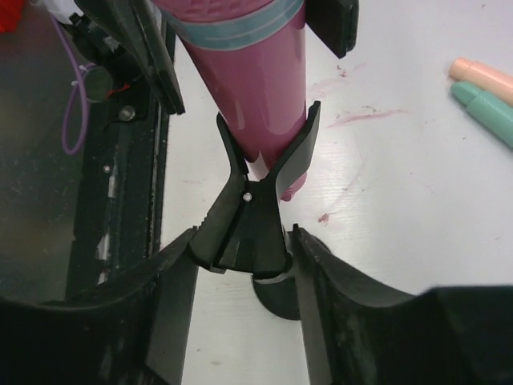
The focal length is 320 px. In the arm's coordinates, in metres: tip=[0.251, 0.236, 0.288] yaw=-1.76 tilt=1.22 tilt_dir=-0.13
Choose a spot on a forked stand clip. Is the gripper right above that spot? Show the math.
Forked stand clip: at (256, 196)
Spot straight below the gripper: (245, 235)
Gap right in the picture ≈ 0.010 m
Gap up in the picture ≈ 0.009 m
Picture right, in the arm's axes = (cos(yaw), sin(yaw)) = (cos(-1.76), sin(-1.76)) = (-0.188, -0.982)
Picture up, in the arm's axes = (-sin(yaw), cos(yaw)) = (0.982, -0.188)
Move = gap right × picture right + gap up × picture up = 0.010 × (-0.188, -0.982) + 0.009 × (0.982, -0.188) = (0.007, -0.012) m
New position = tip + move = (0.251, 0.236) + (0.007, -0.012) = (0.258, 0.224) m
Distance to move = √(0.007² + (-0.012)²) = 0.014 m
Lined up (within 0.02 m)? 0.014 < 0.02, so yes
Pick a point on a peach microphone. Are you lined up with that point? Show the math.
Peach microphone: at (481, 76)
Spot straight below the gripper: (245, 235)
Gap right in the picture ≈ 0.265 m
Gap up in the picture ≈ 0.248 m
Picture right, in the arm's axes = (cos(yaw), sin(yaw)) = (cos(-1.76), sin(-1.76)) = (-0.188, -0.982)
Picture up, in the arm's axes = (-sin(yaw), cos(yaw)) = (0.982, -0.188)
Move = gap right × picture right + gap up × picture up = 0.265 × (-0.188, -0.982) + 0.248 × (0.982, -0.188) = (0.194, -0.307) m
New position = tip + move = (0.251, 0.236) + (0.194, -0.307) = (0.445, -0.071) m
Distance to move = √(0.194² + (-0.307)²) = 0.363 m
Lined up (within 0.02 m)? 0.363 ≥ 0.02, so no
